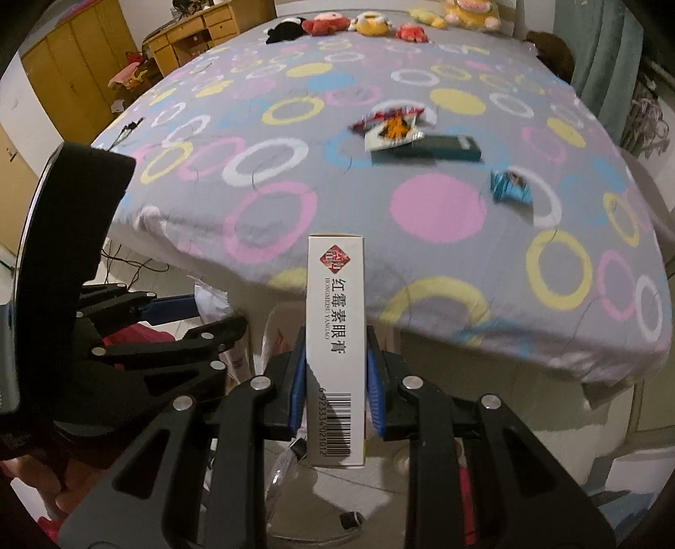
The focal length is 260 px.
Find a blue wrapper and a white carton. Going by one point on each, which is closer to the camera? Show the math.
Blue wrapper: pixel (507, 186), depth ≈ 23.3 cm
White carton: pixel (336, 309), depth ≈ 10.2 cm
Depths: 10.2 < 23.3
Closer: white carton
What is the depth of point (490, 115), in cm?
34.6
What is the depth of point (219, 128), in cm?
38.6
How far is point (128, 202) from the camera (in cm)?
33.2
